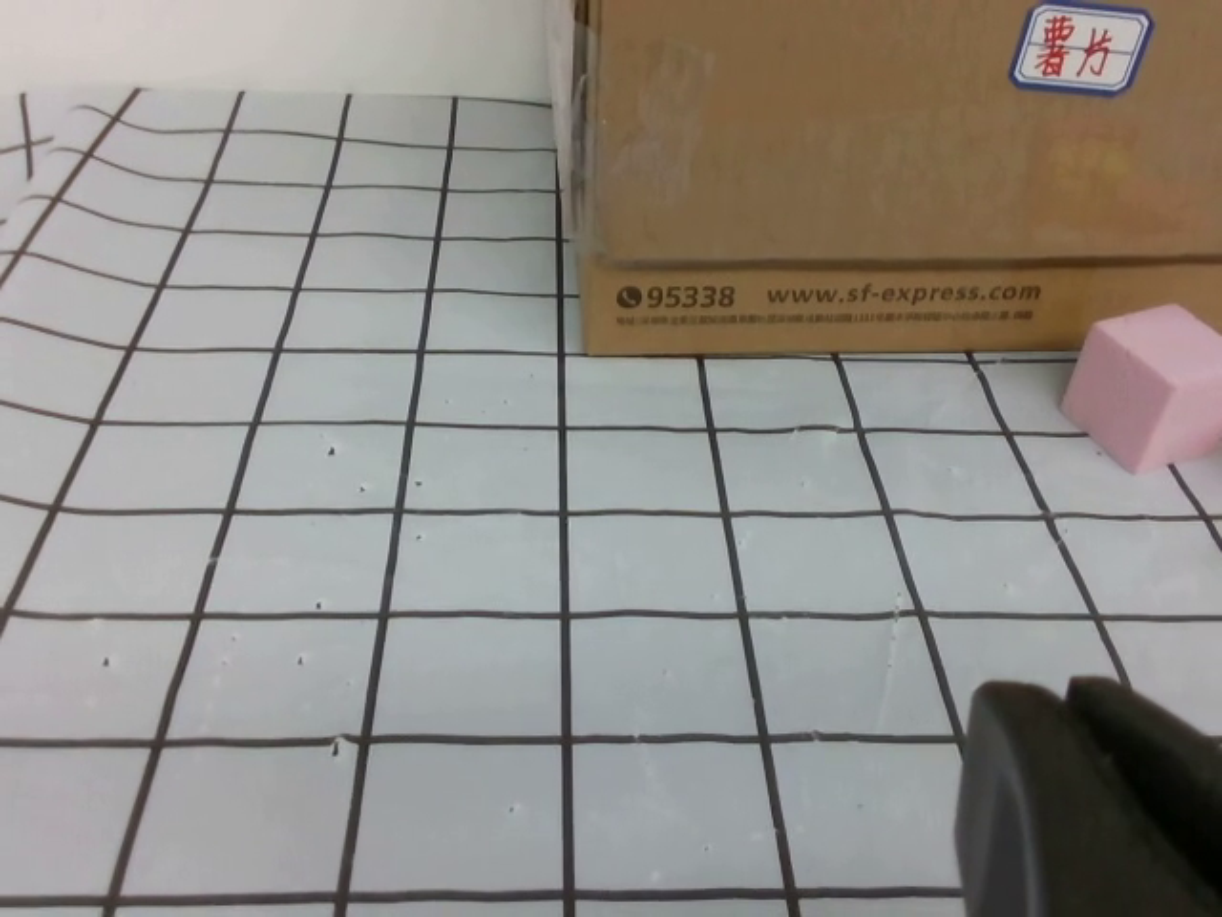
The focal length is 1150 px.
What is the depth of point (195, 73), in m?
0.554
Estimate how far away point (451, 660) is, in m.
0.304
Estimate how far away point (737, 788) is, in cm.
27.7
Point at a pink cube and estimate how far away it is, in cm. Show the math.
Position in the image: (1142, 392)
Edge pixels: (1141, 312), (1141, 470)
Span in pixels = 470 - 312 = 158 px
True span ~ 5.2 cm
Depth = focal length * true span / span in pixels = 1150 * 5.2 / 158 = 37.8 cm
